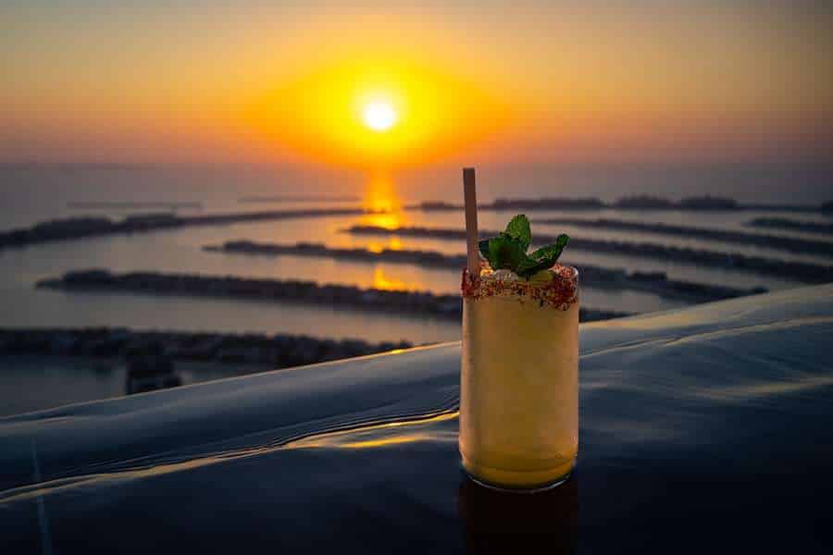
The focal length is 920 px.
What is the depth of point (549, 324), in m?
0.60
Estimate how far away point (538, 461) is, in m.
0.58
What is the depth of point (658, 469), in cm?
60.6
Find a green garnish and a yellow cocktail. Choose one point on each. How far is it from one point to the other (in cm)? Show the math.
Green garnish: pixel (517, 249), depth ≈ 59.4 cm
Yellow cocktail: pixel (519, 377), depth ≈ 59.9 cm
Offset across the image ≈ 8.3 cm
Depth offset = 59.9 − 59.4 = 0.5 cm
Straight-line distance = √(offset across the image² + depth offset²) = √(8.3² + 0.5²) = 8.3 cm
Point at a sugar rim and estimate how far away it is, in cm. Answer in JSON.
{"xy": [526, 288], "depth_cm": 58.5}
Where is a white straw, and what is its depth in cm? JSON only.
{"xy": [471, 220], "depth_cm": 62.1}
